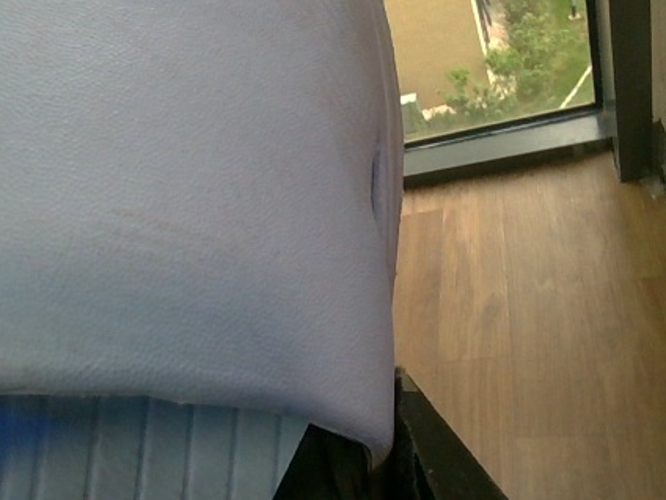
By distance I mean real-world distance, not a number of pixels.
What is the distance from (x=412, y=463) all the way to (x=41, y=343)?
0.046 m

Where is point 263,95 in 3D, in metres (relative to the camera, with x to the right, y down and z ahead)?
(-0.009, -0.020, 0.079)

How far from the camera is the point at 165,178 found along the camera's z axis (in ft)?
0.255

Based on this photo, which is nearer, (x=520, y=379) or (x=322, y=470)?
(x=322, y=470)

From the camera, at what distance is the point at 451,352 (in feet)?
2.903

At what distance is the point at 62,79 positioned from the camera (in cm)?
7.5

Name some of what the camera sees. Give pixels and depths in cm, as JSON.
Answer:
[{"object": "pale blue-white slide sandal", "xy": [106, 173], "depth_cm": 7.8}]

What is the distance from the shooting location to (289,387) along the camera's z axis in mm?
77

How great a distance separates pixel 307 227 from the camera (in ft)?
0.256

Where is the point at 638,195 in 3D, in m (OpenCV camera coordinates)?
(0.468, -0.083, 0.977)

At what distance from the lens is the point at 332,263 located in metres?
0.079

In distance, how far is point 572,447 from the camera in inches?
28.60

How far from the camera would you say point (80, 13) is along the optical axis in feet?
0.250

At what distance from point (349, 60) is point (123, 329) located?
5.1 centimetres

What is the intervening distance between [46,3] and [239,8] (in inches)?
0.95

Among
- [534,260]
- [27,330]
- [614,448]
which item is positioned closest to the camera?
[27,330]

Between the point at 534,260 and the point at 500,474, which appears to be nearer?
the point at 500,474

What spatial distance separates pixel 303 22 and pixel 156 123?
26 mm
